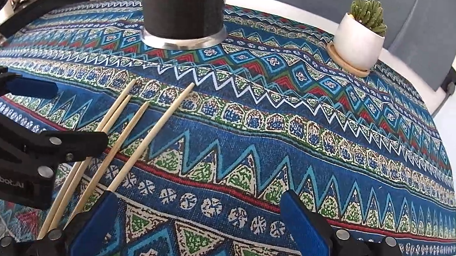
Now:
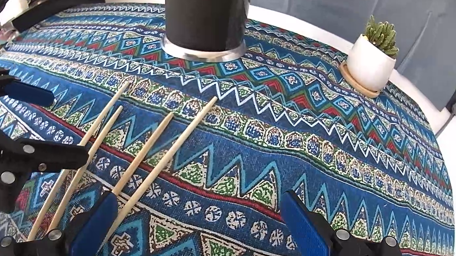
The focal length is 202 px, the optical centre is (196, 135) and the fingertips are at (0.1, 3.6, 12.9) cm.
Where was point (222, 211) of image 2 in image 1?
[198, 198]
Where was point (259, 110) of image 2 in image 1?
[238, 93]
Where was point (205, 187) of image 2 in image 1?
[180, 174]
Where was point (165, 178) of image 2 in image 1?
[141, 167]
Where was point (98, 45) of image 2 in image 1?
[80, 43]
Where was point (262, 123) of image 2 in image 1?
[241, 106]
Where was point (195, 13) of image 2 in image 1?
[170, 2]
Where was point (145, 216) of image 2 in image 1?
[122, 206]
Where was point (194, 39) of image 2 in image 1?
[172, 28]
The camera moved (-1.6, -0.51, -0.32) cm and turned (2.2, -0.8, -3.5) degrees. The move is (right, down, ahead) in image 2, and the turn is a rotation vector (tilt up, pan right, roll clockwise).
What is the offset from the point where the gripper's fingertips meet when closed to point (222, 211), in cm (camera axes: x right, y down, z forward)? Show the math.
Same point in image 1: (198, 198)
Lens distortion: too large to triangulate
Estimated depth ≈ 12.2 cm
Right of the camera ≈ 1.7 cm
Down from the camera ≈ 4.8 cm
From the fingertips = (right, down, depth) − fingertips = (1.7, 4.8, 12.2) − (0.1, 3.6, 12.9) = (1.6, 1.2, -0.7) cm
Is that point where the fingertips would close? yes
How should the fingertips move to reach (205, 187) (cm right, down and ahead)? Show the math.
Same point in image 1: (180, 174)
Lens distortion: small
Without the rotation = (180, 174) rotated by (-2.2, 0.8, 3.5) degrees = (180, 181)
Disparity in x = 180 − 205 = -25 px
Pixels from centre = 180 − 196 = -16 px
Depth = (focal length × move right − pixels from centre × move ahead) / disparity = (202 × (-1.6) − (-16) × (-0.32)) / (-25) = (-323.2 − 5.12) / (-25) = -328.32 / (-25) = 13.1 cm
Right of the camera = (x − centre x) × depth / focal length = (205 − 196) × 13.1 / 202 = 0.6 cm
Down from the camera = (y − centre y) × depth / focal length = (187 − 135) × 13.1 / 202 = 3.4 cm
From the fingertips = (right, down, depth) − fingertips = (0.6, 3.4, 13.1) − (0.1, 3.6, 12.9) = (0.5, -0.2, 0.2) cm
Is that point where the fingertips would close? yes
